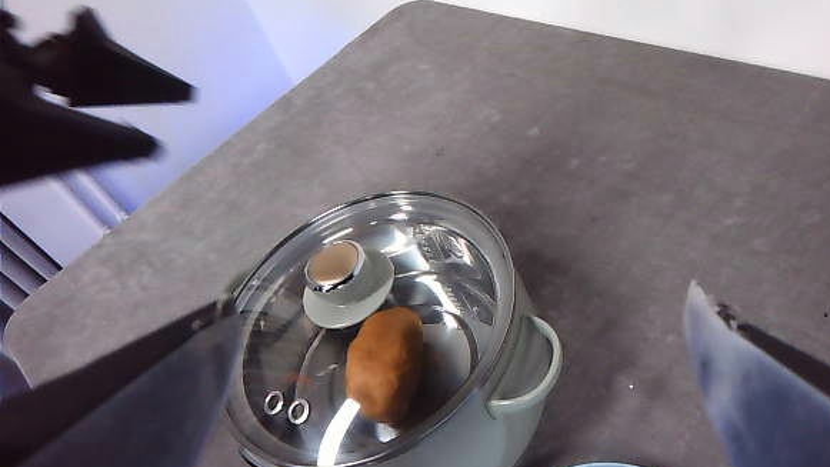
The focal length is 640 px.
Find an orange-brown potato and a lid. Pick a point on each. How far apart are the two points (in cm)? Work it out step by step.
Orange-brown potato: at (386, 349), depth ≈ 49.5 cm
Lid: at (306, 299), depth ≈ 47.1 cm
Difference across the image ≈ 7.0 cm
Depth difference = 49.5 − 47.1 = 2.4 cm
Distance = √(difference across the image² + depth difference²) = √(7.0² + 2.4²) = 7.4 cm
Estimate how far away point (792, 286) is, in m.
0.551
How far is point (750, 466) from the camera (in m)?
0.109
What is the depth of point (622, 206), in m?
0.665
